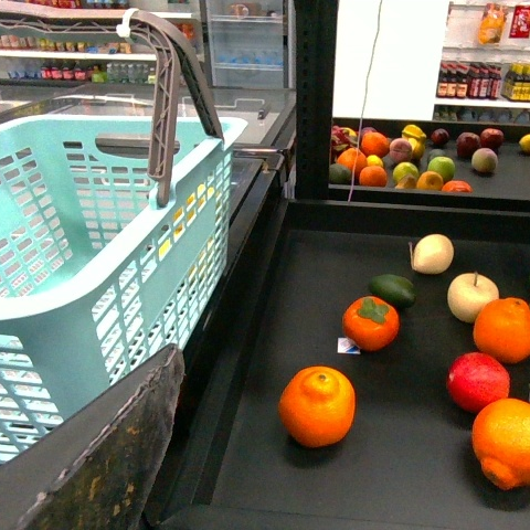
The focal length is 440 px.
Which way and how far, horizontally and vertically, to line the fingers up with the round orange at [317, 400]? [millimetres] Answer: left: 10mm; down: 311mm
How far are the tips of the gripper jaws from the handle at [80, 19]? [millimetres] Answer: ~325mm
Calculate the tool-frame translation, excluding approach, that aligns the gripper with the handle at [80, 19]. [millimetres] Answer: left: 172mm; up: 68mm
